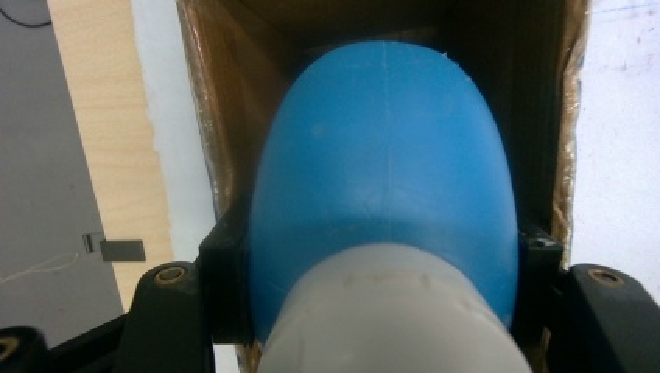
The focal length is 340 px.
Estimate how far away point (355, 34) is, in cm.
21.8
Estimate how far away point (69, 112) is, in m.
0.93
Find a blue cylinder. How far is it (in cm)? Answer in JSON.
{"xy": [383, 170], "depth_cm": 6.9}
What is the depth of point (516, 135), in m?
0.10
